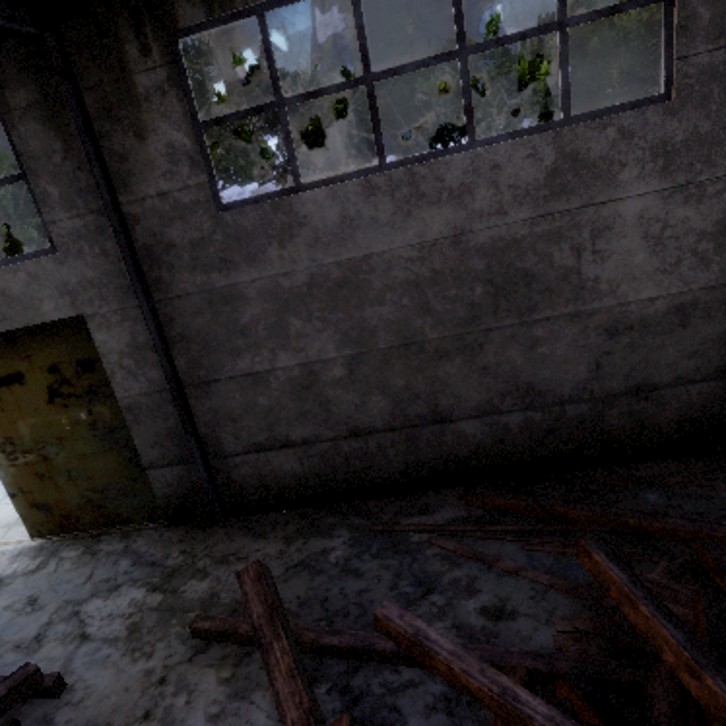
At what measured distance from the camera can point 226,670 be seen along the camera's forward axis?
6997 millimetres

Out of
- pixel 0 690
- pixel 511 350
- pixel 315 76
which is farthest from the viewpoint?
pixel 315 76

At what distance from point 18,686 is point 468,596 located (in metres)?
5.34

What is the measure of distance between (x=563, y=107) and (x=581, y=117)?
0.80 feet

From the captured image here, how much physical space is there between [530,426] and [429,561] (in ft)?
8.60

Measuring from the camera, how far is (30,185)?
845 cm

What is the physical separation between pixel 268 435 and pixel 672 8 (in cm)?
716

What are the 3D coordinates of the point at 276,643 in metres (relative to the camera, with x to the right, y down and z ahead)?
(-0.67, 2.18, 4.54)

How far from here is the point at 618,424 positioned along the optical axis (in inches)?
372

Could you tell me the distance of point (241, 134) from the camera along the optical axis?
26.6m

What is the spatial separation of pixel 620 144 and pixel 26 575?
1078 cm

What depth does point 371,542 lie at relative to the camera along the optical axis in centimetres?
893

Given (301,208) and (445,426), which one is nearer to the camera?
(301,208)

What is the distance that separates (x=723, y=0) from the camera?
7702 millimetres

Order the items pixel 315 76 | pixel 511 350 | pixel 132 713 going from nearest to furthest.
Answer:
pixel 132 713
pixel 511 350
pixel 315 76

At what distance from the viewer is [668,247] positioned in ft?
28.2

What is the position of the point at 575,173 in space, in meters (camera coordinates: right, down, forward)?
(2.54, -2.24, 8.30)

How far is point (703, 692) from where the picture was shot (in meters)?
4.49

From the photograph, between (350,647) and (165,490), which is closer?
(350,647)

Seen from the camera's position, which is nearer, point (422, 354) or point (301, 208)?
point (301, 208)

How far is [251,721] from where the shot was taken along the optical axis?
626 cm

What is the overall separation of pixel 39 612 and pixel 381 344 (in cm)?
659

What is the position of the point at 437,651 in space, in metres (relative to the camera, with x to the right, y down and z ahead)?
(0.64, 2.48, 5.14)
